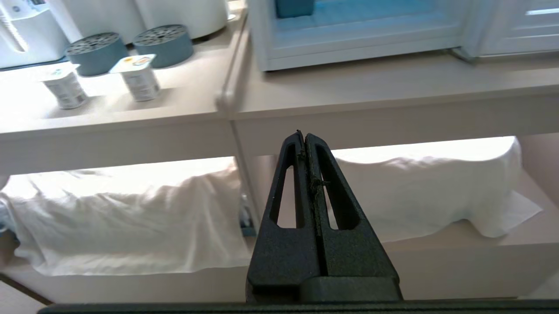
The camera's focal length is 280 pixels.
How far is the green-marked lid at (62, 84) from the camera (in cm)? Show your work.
Real size ≈ 7.9 cm
Edge pixels: (57, 64), (69, 108)
Size in pixels = √((69 - 57)² + (108 - 64)²) = 46 px
Depth = focal length × real size / size in pixels = 280 × 7.9 / 46 = 48.1 cm
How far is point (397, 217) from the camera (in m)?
0.784
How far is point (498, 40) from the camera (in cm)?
43.9
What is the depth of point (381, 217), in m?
0.788
